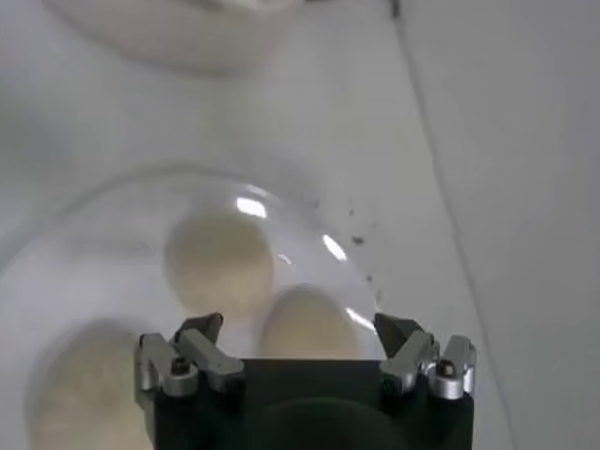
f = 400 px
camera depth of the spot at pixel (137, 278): 29.0 centimeters
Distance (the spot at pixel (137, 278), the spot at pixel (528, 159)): 37.2 centimeters
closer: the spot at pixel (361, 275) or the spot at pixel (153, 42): The spot at pixel (153, 42)
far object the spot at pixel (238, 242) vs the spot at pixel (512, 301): The spot at pixel (512, 301)
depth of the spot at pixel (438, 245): 44.0 centimeters
